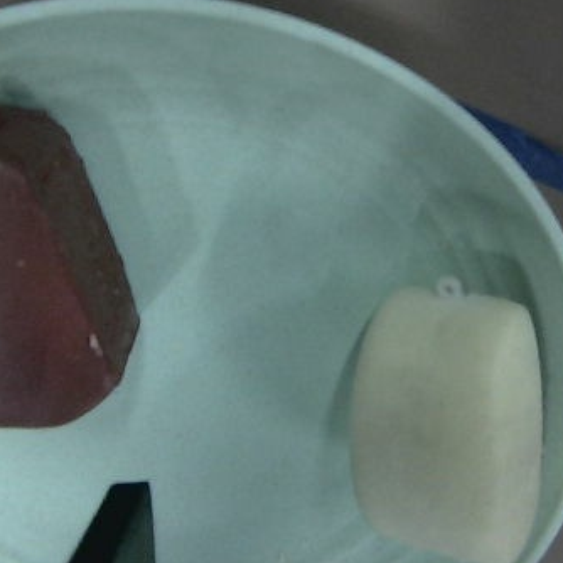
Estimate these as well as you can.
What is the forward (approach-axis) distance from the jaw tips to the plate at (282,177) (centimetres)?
2.7 cm.
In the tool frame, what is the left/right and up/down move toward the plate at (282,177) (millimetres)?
22 mm left; 65 mm up.
